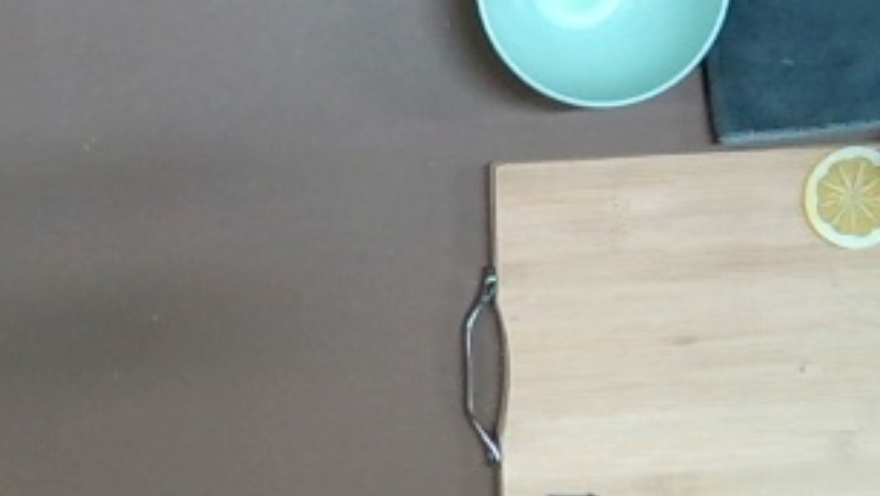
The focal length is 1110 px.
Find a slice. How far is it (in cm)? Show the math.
Position in the image: (852, 187)
Opposite edges: (855, 147), (855, 248)
Apparent size = 248 - 147 = 101 px
Physical size ≈ 5.7 cm
Distance = focal length * physical size / apparent size = 1110 * 5.7 / 101 = 62.6 cm
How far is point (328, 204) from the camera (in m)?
0.63
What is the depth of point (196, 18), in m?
0.62
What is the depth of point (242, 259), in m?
0.63
